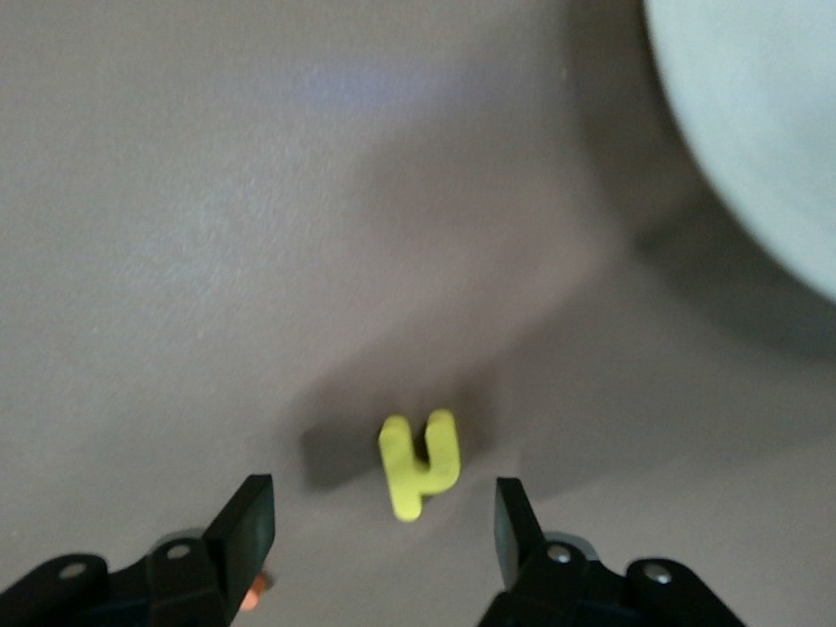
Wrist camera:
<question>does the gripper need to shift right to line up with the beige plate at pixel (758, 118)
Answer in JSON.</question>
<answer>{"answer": true}</answer>
